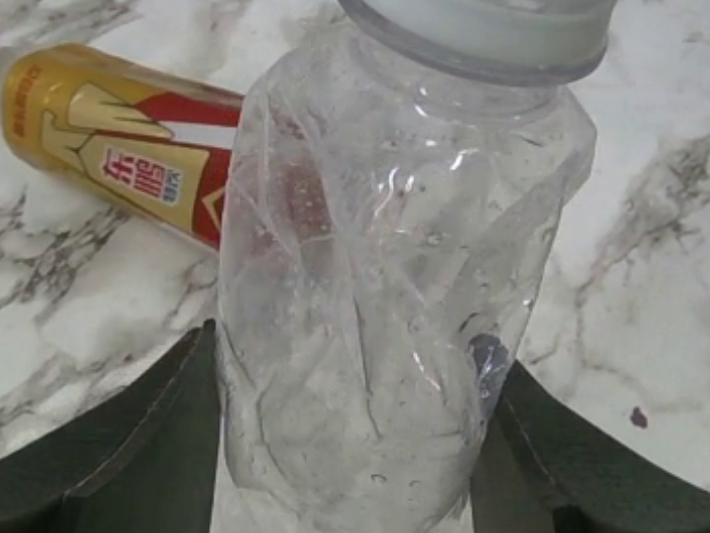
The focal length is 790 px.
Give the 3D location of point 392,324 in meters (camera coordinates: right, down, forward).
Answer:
(0.005, 0.007, 0.100)

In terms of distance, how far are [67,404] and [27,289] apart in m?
0.060

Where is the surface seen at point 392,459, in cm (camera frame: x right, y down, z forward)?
(0.5, 2.6, 10.9)

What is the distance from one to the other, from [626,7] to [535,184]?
41.4 cm

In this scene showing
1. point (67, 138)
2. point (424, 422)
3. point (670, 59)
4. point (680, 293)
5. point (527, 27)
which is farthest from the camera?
point (670, 59)

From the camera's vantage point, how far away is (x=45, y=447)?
9.2 cm

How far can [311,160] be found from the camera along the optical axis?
10.2 centimetres

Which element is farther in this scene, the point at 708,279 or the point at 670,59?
the point at 670,59

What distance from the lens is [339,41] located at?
9.8cm

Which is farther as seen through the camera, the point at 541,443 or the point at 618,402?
the point at 618,402

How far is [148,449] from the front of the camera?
0.094 meters

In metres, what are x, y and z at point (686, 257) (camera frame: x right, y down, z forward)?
(0.168, -0.005, 0.393)

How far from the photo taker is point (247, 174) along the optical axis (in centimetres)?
11.6

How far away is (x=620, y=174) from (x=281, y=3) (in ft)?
0.695

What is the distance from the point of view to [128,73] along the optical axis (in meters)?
0.351

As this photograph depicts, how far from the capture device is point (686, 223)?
40.1cm

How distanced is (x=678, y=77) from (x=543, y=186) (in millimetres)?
389

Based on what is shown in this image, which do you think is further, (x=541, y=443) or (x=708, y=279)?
(x=708, y=279)

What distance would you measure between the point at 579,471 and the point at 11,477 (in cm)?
5.9

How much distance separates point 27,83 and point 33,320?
0.106 meters

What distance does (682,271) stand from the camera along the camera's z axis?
1.278 ft

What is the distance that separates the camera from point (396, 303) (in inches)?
3.91

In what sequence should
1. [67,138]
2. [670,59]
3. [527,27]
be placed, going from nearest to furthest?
[527,27], [67,138], [670,59]
